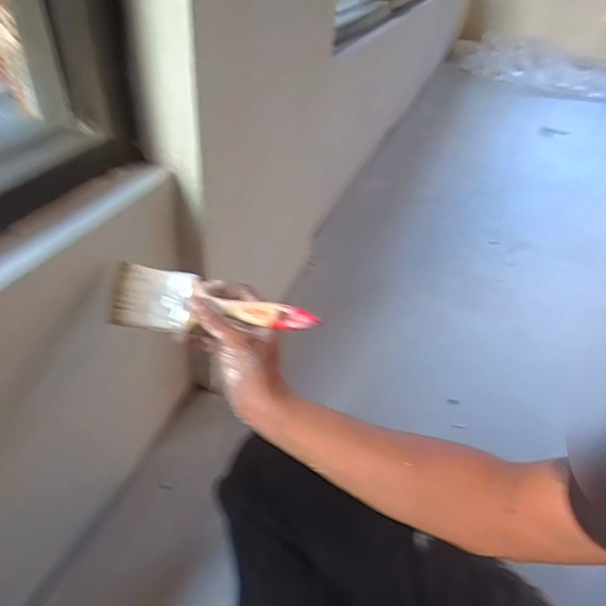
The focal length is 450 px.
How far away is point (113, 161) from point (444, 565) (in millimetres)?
558

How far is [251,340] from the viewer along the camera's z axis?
1.450 ft

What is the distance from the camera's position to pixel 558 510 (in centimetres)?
34.6

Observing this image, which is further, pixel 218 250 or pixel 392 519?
pixel 218 250

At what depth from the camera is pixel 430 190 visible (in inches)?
56.33

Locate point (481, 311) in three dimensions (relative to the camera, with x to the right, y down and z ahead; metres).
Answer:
(0.417, 0.021, 1.049)

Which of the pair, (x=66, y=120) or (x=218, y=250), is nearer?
(x=66, y=120)

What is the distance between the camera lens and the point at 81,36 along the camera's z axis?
433mm

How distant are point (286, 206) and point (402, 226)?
1.154 ft

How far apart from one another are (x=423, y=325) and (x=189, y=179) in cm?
72.9

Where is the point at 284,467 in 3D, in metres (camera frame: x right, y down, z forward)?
(-0.018, 0.166, 0.454)

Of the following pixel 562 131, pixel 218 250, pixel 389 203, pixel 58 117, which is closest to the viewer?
pixel 58 117

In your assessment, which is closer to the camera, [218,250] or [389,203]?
[218,250]

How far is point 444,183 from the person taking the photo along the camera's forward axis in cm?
150.7

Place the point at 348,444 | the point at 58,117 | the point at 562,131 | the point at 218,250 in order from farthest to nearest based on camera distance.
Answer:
the point at 562,131, the point at 218,250, the point at 58,117, the point at 348,444

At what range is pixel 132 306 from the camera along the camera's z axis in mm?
462

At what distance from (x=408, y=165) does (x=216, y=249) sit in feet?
2.35

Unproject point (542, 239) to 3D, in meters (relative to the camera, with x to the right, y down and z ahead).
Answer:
(0.706, -0.186, 1.321)

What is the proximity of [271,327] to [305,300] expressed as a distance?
2.185 feet

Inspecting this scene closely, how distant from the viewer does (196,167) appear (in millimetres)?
518

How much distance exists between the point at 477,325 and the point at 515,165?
0.91 metres

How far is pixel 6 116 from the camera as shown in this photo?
779mm

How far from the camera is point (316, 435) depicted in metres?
0.43
